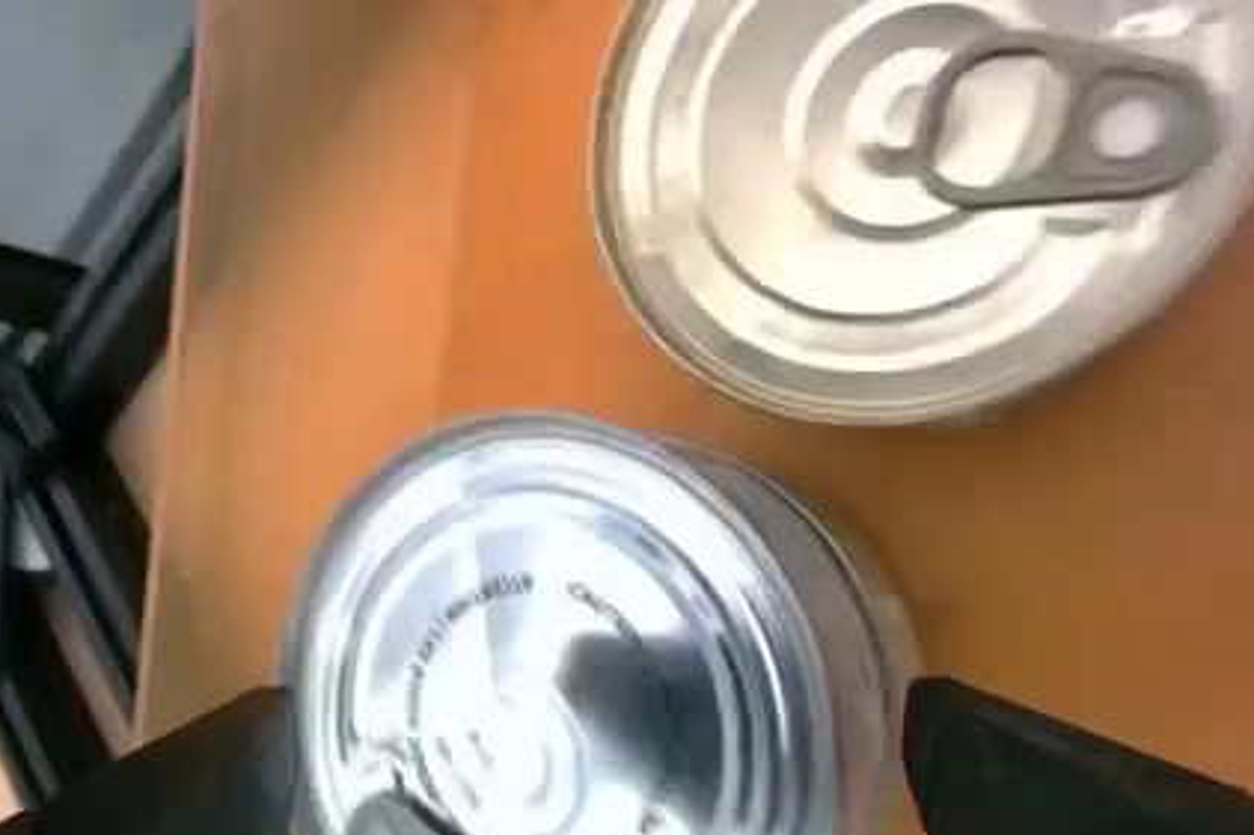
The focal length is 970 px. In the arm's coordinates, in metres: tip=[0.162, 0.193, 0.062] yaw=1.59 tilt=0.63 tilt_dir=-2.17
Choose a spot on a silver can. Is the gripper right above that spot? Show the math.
Silver can: at (572, 729)
Where the gripper would land: (618, 705)
Error right in the image ~ -0.006 m
Error up in the image ~ -0.003 m
Image right, in the arm's axes = (cos(yaw), sin(yaw)) = (cos(1.59), sin(1.59)) = (-0.019, 1.000)
Image up, in the arm's axes = (-sin(yaw), cos(yaw)) = (-1.000, -0.019)
Move = error right * image right + error up * image up = -0.006 * (-0.019, 1.000) + (-0.003) * (-1.000, -0.019) = (0.003, -0.006) m
Target = tip + move = (0.162, 0.193) + (0.003, -0.006) = (0.165, 0.187) m
Distance to move = sqrt(0.003**2 + (-0.006)**2) = 0.007 m
Lined up (within 0.02 m)? 0.007 < 0.02, so yes
